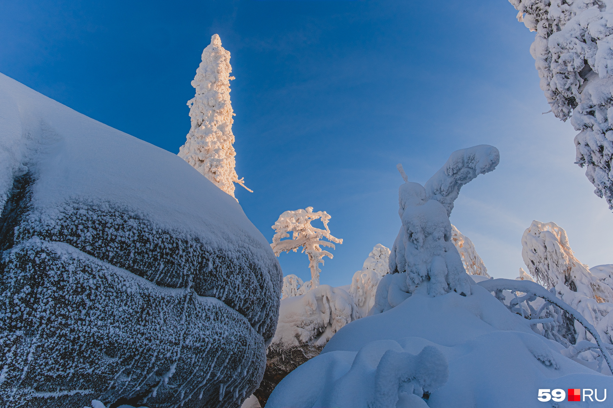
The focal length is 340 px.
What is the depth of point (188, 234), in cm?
206.9
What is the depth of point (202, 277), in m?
2.103
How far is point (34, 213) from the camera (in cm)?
178.4
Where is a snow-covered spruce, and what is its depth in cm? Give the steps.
Position in the image: (431, 231)
Edge pixels: (384, 310), (467, 148)
Apparent span = √((467 − 384)² + (310 − 148)²) = 182 px
Actual span ≈ 252.3 cm
Distance = focal length × actual span / apparent span = 340 × 252.3 / 182 = 471.3 cm
